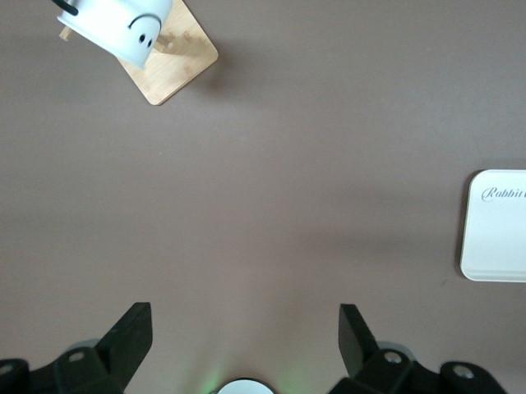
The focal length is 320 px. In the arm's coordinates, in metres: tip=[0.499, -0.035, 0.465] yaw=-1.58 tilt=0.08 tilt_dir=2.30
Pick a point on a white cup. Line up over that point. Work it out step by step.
White cup: pixel (123, 26)
Where the gripper would land: (274, 197)
Gap right in the image ≈ -0.140 m
Gap up in the image ≈ 0.217 m
Image right, in the arm's axes = (cos(yaw), sin(yaw)) = (cos(-1.58), sin(-1.58)) = (-0.009, -1.000)
Image up, in the arm's axes = (-sin(yaw), cos(yaw)) = (1.000, -0.009)
Move = gap right × image right + gap up × image up = -0.140 × (-0.009, -1.000) + 0.217 × (1.000, -0.009) = (0.218, 0.138) m
Target = tip + move = (0.499, -0.035) + (0.218, 0.138) = (0.717, 0.103) m
Distance to move = √(0.218² + 0.138²) = 0.258 m
Lined up before the move (within 0.02 m)? 0.258 ≥ 0.02, so no
